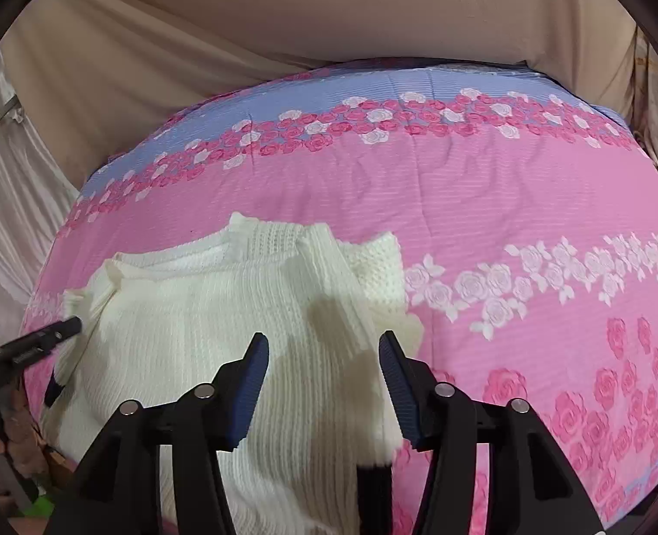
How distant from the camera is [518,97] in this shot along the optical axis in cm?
30.1

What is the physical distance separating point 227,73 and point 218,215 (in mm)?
463

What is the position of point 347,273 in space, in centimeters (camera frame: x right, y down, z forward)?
(1.1, 0.4, 16.7)

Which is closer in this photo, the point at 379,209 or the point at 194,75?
the point at 379,209

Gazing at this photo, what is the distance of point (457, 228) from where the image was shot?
0.712ft

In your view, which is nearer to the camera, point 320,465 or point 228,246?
point 320,465

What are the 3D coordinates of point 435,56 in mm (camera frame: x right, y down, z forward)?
(219, -430, 385)

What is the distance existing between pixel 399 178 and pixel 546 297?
0.604 feet

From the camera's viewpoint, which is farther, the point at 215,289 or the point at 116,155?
the point at 116,155

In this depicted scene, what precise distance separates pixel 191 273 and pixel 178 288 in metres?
0.023

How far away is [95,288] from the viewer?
0.709ft

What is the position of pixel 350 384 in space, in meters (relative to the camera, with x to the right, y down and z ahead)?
(0.012, 0.062, 0.133)

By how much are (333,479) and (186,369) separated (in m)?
0.130

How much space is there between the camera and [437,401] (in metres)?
0.070

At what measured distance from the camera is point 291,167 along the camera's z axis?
30.6cm

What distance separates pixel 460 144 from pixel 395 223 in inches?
6.06

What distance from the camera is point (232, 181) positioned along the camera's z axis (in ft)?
1.048

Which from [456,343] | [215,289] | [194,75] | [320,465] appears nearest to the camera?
[320,465]

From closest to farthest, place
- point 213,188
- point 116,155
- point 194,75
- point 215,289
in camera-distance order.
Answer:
point 215,289 < point 213,188 < point 194,75 < point 116,155

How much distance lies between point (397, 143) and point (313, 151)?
10.5 cm

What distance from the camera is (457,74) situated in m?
0.358

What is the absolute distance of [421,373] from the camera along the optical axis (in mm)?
85

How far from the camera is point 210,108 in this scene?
19.75 inches
